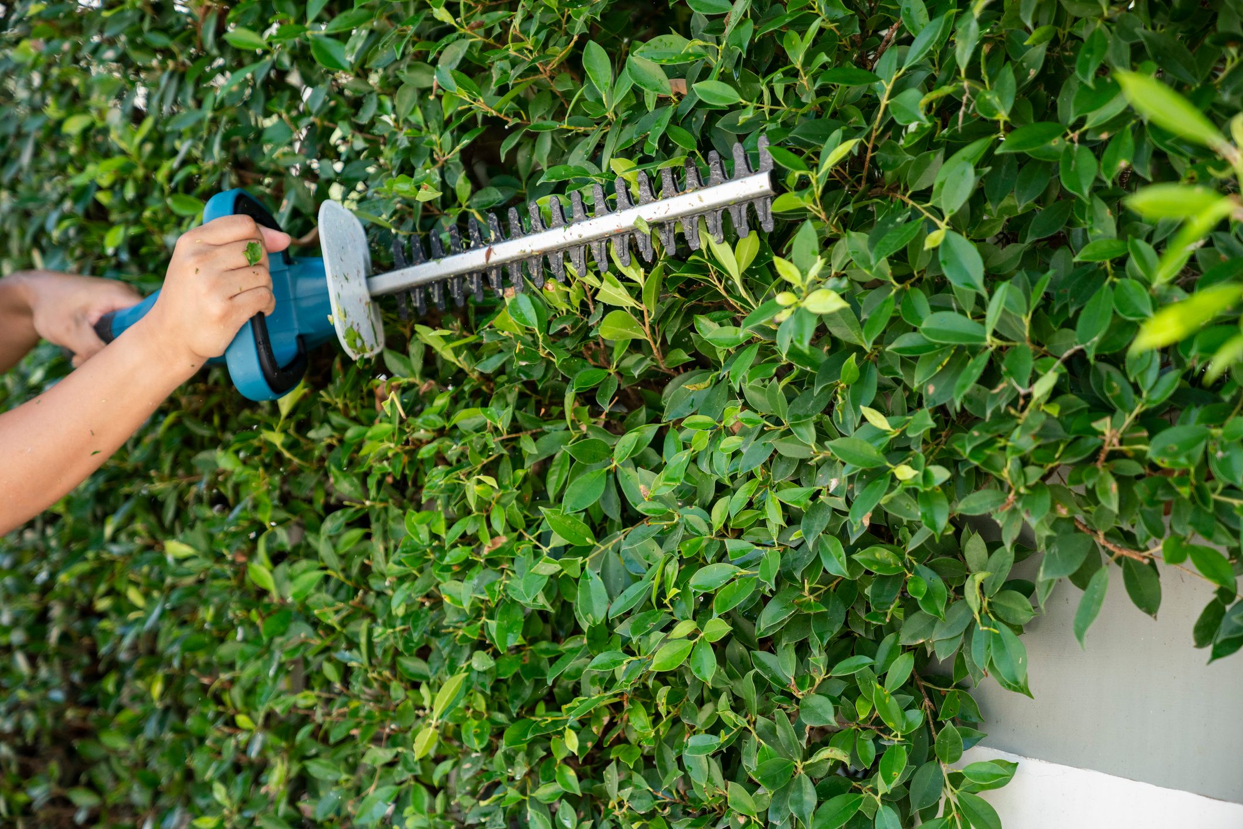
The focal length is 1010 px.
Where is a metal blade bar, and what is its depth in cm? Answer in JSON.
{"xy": [576, 234], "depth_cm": 88.9}
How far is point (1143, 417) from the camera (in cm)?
68.9
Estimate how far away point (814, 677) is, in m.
0.810
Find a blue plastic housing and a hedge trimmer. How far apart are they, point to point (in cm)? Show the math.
Blue plastic housing: at (281, 323), depth ≈ 101.3 cm
Hedge trimmer: at (459, 266), depth ≈ 96.7 cm
Offset across the image ≈ 19.3 cm
Depth offset = 101.3 − 96.7 = 4.6 cm
Total distance = √(offset across the image² + depth offset²) = √(19.3² + 4.6²) = 19.8 cm
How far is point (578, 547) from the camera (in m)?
0.889
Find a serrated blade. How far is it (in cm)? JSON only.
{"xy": [594, 226], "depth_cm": 88.1}
